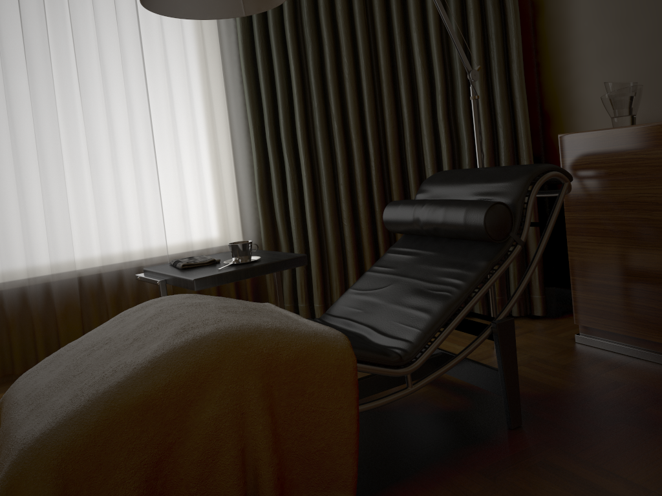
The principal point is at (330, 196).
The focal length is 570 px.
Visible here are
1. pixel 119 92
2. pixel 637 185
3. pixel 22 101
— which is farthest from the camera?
pixel 119 92

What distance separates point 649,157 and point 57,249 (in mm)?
2633

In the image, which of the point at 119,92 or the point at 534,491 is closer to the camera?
the point at 534,491

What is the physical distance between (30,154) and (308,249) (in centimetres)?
149

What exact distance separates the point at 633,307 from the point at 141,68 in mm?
2555

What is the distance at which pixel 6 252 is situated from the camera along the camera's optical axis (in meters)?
2.70

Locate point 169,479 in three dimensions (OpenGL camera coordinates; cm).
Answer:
(-36, -63, -126)

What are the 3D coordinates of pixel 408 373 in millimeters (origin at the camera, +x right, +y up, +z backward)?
(216, -495, -1596)

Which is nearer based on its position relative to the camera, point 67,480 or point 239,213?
point 67,480

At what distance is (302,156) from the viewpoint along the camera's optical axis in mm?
3107

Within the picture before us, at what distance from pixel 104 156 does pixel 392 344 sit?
6.40ft

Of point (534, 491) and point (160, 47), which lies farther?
point (160, 47)

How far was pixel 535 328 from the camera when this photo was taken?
2703mm

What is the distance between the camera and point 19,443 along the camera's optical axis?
1181mm

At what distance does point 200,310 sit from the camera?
156cm

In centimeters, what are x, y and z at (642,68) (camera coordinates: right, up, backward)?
(136, 56, -250)

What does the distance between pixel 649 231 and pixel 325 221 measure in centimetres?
158

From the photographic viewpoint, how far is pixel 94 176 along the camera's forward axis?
114 inches

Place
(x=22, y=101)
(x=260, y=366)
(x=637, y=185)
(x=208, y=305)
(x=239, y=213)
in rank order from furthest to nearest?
(x=239, y=213) → (x=22, y=101) → (x=637, y=185) → (x=208, y=305) → (x=260, y=366)

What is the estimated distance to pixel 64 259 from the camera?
9.27 ft

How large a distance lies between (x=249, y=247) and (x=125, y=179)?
1078mm

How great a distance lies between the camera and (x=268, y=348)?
1372 mm

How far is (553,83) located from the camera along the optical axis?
2909mm
